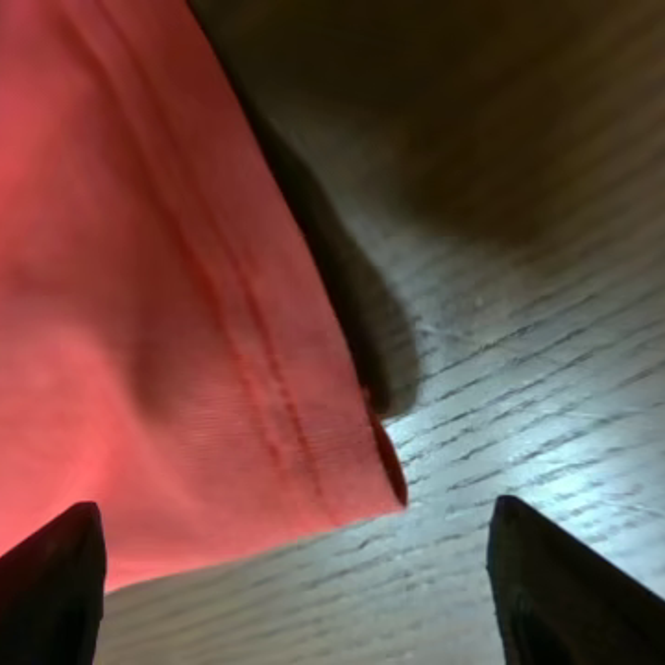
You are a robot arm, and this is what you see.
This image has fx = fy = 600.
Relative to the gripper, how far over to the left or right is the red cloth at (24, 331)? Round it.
Something like 6 centimeters left.
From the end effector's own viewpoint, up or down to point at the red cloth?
Up in the wrist-cam view.
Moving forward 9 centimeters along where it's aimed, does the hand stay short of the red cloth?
No
